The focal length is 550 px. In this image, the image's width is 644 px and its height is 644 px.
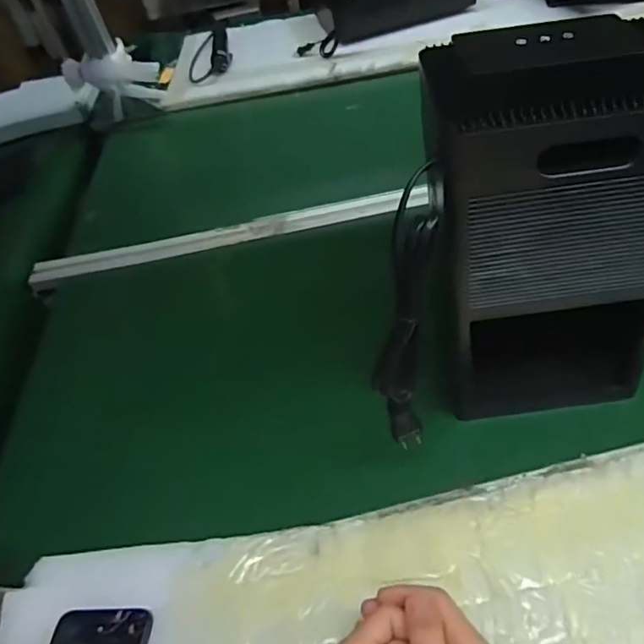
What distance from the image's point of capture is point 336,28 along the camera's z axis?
112.8 cm

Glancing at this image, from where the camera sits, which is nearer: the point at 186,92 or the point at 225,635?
the point at 225,635

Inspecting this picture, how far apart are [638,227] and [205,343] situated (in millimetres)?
564

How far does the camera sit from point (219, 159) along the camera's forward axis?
101.9 cm

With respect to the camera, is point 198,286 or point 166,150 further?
point 166,150

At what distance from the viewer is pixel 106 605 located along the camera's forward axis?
52.8cm

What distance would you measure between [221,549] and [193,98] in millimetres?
874

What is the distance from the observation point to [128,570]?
54.0 cm

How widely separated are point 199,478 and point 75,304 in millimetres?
273

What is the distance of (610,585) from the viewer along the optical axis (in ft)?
1.51

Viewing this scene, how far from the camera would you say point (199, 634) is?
0.50 meters

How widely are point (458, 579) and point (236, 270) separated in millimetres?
473

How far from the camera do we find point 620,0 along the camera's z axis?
3.893 feet

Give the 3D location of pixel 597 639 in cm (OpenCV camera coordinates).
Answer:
(20.9, 23.2, 44.4)

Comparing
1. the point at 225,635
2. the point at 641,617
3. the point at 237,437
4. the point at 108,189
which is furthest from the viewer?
the point at 108,189

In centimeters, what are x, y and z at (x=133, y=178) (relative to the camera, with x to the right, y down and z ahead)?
(-33.4, -26.4, 100.7)

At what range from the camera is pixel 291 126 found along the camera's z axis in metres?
1.03

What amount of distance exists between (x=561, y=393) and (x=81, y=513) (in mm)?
551

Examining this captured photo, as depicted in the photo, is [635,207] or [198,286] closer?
[635,207]

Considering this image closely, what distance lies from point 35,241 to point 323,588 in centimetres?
70.5

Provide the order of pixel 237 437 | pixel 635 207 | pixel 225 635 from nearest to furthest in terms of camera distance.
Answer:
pixel 635 207 < pixel 225 635 < pixel 237 437

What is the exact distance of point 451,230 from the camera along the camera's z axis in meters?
0.39

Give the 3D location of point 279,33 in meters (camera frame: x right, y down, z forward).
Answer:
(-0.104, -0.678, 1.215)
